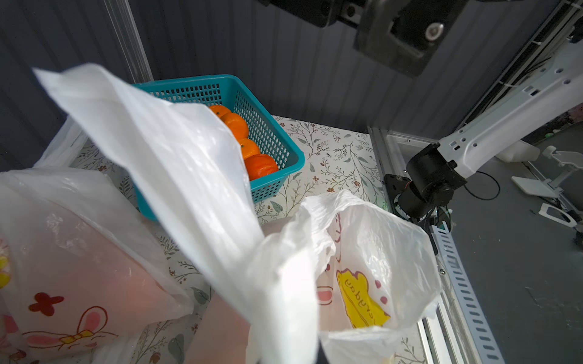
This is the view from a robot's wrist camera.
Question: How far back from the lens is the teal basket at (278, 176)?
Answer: 33.5 cm.

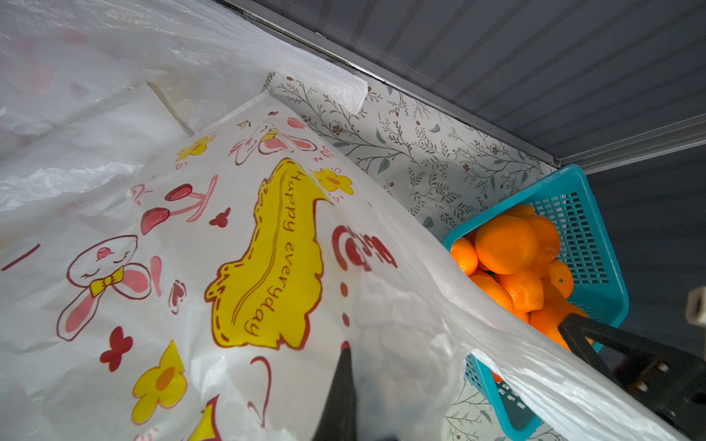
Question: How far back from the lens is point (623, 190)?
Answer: 51.8 cm.

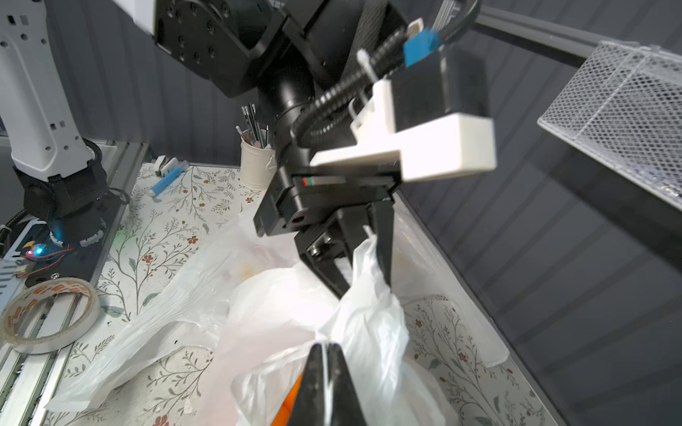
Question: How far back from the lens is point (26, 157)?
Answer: 29.6 cm.

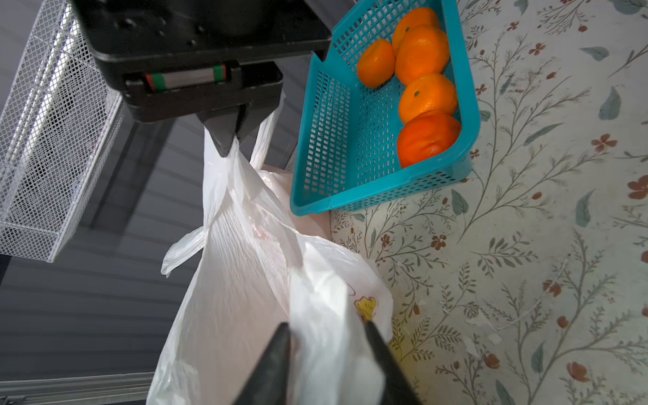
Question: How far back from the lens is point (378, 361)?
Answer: 6.6 cm.

